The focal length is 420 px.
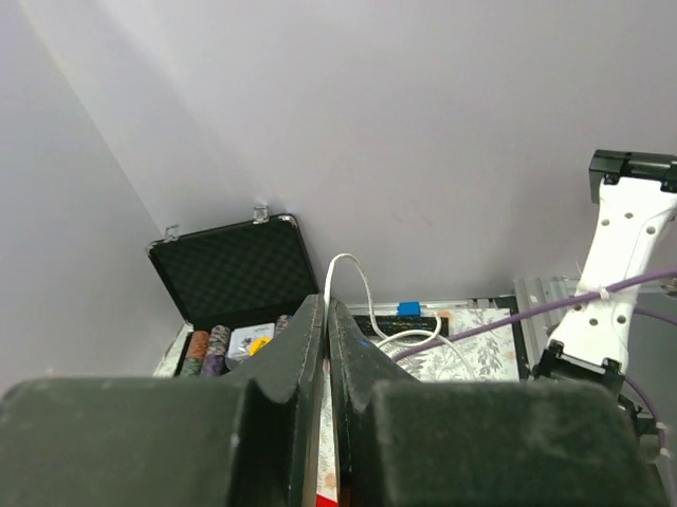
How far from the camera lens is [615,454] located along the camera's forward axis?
0.030 metres

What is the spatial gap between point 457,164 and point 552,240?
233 mm

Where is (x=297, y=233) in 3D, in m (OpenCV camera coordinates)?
(-0.060, -0.044, 0.773)

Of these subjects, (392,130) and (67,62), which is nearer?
(392,130)

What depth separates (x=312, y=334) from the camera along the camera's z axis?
10.5 centimetres

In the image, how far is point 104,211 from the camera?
78.2 centimetres

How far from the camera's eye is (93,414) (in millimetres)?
32

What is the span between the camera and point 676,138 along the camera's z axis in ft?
1.880

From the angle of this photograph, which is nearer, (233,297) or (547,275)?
(547,275)

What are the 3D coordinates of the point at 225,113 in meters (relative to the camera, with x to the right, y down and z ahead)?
(-0.168, -0.232, 0.666)

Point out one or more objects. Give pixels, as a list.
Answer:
- white cable (369,301)

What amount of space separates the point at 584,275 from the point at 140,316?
79.2 centimetres

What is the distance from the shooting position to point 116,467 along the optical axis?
30mm

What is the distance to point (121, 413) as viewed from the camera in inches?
1.25

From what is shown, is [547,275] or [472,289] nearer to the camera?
[547,275]

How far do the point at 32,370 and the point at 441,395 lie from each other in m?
0.777

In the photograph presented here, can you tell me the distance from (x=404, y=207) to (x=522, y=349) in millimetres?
316

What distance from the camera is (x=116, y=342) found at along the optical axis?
79.1 cm
